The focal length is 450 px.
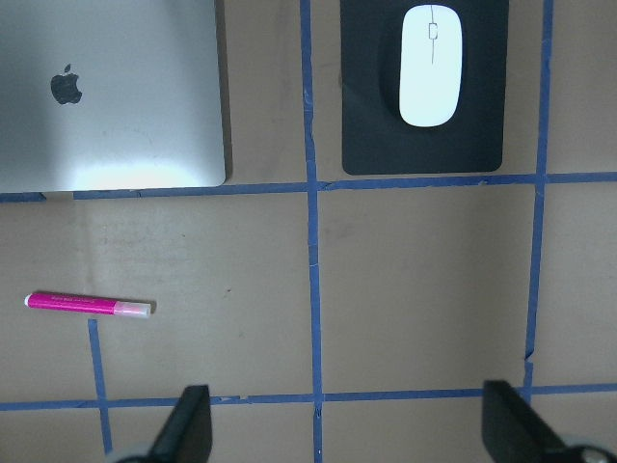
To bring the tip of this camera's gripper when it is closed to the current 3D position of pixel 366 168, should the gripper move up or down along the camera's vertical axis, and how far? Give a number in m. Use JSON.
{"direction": "up", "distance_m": 0.123}

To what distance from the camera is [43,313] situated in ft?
1.626

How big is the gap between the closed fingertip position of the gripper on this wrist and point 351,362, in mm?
359

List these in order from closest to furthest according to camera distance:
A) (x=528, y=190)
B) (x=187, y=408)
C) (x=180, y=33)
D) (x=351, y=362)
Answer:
(x=187, y=408), (x=180, y=33), (x=528, y=190), (x=351, y=362)

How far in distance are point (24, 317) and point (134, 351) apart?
0.414 ft

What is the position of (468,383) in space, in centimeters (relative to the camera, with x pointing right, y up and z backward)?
(18.0, -17.3, -51.1)

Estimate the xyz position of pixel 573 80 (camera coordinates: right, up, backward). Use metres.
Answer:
(0.265, 0.152, -0.450)

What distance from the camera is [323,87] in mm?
451

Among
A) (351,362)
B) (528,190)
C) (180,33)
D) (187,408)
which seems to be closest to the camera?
(187,408)

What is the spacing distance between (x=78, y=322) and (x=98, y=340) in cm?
2.9

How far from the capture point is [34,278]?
488mm

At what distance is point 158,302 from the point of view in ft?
1.619

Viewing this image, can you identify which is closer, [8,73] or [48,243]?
[8,73]

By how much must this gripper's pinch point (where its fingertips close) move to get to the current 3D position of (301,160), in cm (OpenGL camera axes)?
(-2.1, 13.1, -30.4)

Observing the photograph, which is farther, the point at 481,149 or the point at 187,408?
the point at 481,149

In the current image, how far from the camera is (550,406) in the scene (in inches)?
20.34

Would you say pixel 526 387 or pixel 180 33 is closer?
pixel 180 33

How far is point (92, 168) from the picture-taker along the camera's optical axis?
458mm

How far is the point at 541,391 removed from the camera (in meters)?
0.513

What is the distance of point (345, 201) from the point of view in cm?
47.2

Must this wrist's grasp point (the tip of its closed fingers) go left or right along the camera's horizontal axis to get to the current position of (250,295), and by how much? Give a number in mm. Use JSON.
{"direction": "left", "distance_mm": 78}

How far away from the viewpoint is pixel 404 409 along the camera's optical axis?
517 millimetres

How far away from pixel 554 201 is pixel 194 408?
457mm

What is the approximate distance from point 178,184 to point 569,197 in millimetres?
408

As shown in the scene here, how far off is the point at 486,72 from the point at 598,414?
1.346 ft

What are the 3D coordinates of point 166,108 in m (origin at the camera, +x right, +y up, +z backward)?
(-0.144, 0.123, -0.448)

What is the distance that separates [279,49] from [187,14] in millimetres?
93
